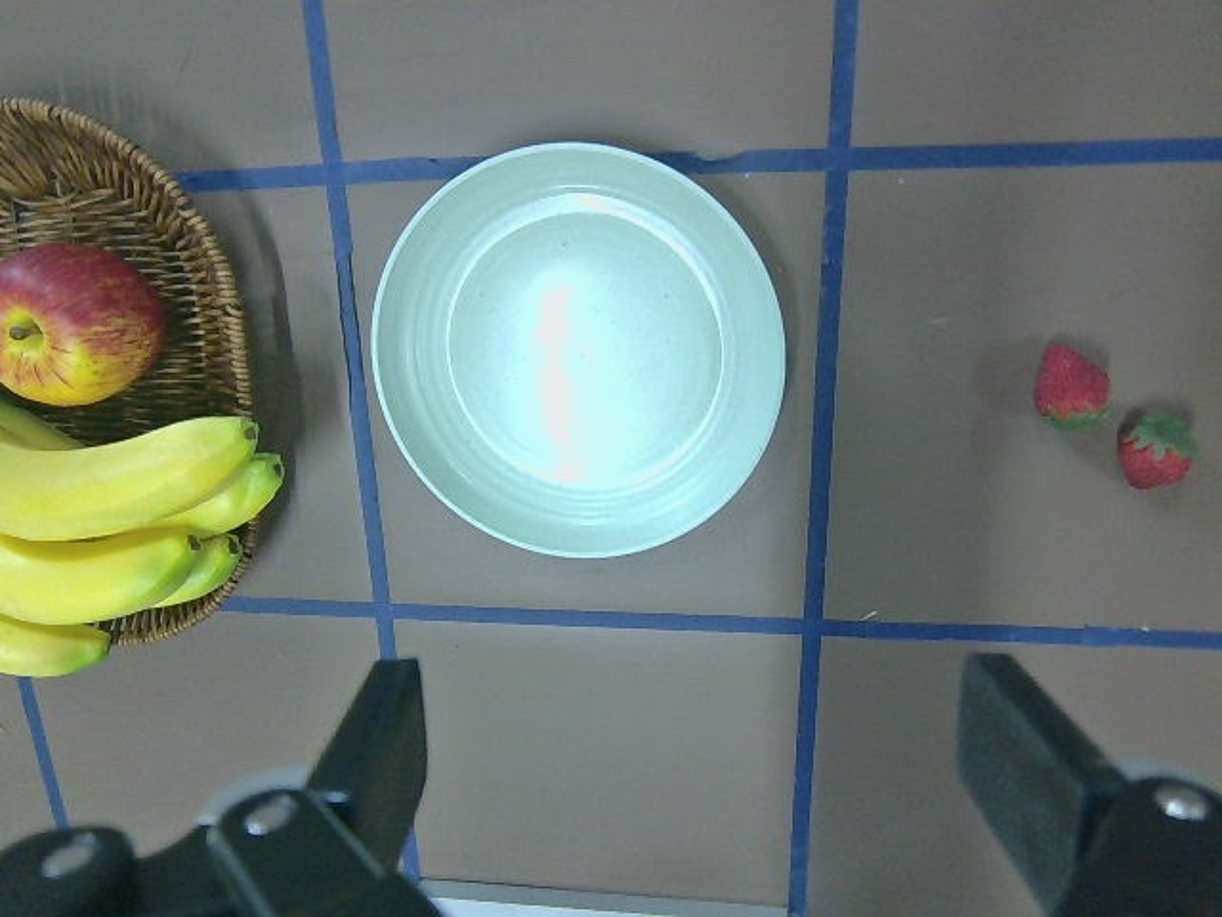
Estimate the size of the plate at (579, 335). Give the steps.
Real size ≈ 20.0 cm
Endpoints: (578, 144), (578, 556)
Apparent size = 556 − 144 = 412 px
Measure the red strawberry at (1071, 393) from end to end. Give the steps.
Real size ≈ 3.4 cm
Endpoints: (1063, 426), (1081, 354)
Apparent size = √((1081 − 1063)² + (426 − 354)²) = 74 px
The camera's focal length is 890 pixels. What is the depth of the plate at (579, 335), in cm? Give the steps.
Depth = focal length × real size / apparent size = 890 × 20.0 / 412 = 43.2 cm
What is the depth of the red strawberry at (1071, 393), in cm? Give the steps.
Depth = focal length × real size / apparent size = 890 × 3.4 / 74 = 40.9 cm
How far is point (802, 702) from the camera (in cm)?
49.1
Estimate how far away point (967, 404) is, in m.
0.429
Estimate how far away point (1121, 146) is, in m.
0.386
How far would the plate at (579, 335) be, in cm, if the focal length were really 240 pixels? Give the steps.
Depth = focal length × real size / apparent size = 240 × 20.0 / 412 = 11.7 cm
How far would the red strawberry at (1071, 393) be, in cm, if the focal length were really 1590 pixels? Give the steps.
Depth = focal length × real size / apparent size = 1590 × 3.4 / 74 = 73.1 cm
